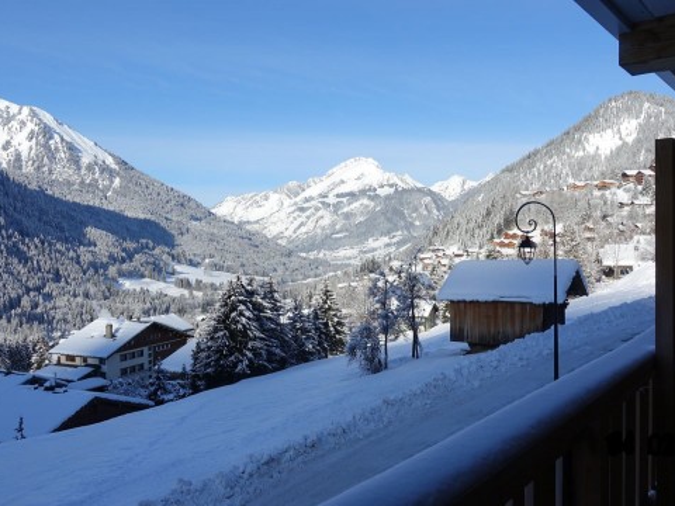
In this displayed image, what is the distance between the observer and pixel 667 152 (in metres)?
2.22

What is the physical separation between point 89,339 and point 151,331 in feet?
19.9

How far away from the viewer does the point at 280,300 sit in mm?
38133

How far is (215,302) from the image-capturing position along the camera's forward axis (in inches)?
1351

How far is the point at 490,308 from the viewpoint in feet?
84.9

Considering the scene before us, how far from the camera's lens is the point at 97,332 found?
61.7m

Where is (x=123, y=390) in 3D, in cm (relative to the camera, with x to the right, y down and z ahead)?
(-1681, 1076, 4583)

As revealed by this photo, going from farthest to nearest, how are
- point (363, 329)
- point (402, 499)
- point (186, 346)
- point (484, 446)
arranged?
1. point (186, 346)
2. point (363, 329)
3. point (484, 446)
4. point (402, 499)

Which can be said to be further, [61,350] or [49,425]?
[61,350]

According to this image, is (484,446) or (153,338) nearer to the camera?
(484,446)

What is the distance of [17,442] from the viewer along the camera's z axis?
1969cm

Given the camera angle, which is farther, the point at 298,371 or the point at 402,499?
the point at 298,371

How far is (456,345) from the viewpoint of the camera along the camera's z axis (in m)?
31.0

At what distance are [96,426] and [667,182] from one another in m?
23.6

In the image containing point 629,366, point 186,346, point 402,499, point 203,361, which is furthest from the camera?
point 186,346

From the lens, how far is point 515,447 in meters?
1.14

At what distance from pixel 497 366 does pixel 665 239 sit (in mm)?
12895

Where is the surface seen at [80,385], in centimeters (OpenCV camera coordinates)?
(-2037, 1056, 4648)

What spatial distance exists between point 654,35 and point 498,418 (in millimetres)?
3023

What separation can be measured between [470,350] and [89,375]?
40.9m

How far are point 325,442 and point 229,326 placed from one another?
22.8 m

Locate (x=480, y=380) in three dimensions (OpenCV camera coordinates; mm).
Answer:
(3321, 2963, 13391)

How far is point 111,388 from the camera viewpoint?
46.5 metres
